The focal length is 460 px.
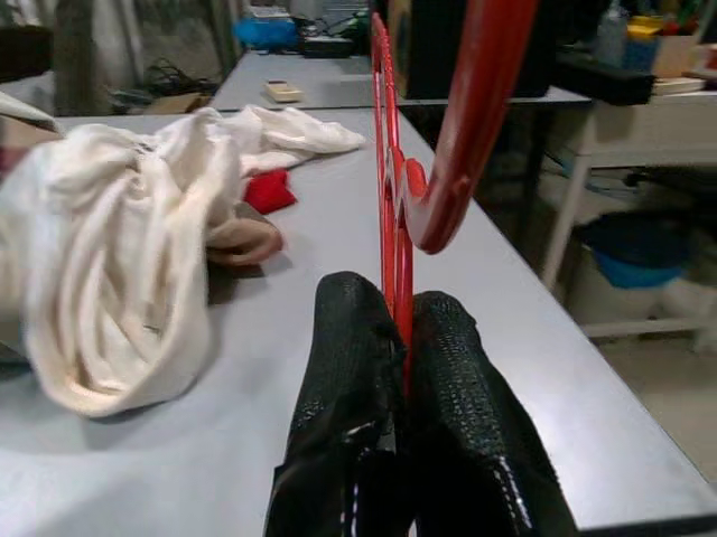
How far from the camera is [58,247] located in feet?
0.749

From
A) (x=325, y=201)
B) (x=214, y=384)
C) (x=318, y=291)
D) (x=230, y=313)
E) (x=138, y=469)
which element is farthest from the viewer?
(x=325, y=201)

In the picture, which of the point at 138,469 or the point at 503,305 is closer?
the point at 138,469

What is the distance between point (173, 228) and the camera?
25.4 cm

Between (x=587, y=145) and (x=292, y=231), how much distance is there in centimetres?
70.9

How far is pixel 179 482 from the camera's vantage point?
0.189 meters

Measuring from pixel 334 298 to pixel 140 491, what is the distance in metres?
0.163

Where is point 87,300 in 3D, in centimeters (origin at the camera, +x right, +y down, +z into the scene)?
(-14.1, 1.9, 23.0)

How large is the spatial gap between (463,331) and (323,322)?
2.3cm

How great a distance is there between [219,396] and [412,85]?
0.688 metres

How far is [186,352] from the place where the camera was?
0.229 m

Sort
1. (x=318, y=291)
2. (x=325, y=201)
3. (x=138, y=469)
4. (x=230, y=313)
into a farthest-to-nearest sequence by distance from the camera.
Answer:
(x=325, y=201) → (x=230, y=313) → (x=138, y=469) → (x=318, y=291)

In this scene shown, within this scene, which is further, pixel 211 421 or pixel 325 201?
pixel 325 201

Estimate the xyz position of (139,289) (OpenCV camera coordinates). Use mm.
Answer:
(-117, 14, 238)

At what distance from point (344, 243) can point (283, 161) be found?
176 millimetres

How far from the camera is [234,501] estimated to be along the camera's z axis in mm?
183

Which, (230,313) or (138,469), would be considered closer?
(138,469)

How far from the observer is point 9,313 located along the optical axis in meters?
0.210

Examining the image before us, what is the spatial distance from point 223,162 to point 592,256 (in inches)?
39.95

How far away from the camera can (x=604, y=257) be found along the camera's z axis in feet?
3.459

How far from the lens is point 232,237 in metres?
0.289

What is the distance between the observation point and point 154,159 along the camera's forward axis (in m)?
0.299

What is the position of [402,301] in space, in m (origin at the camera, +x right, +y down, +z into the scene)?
(0.008, 0.007, 0.086)
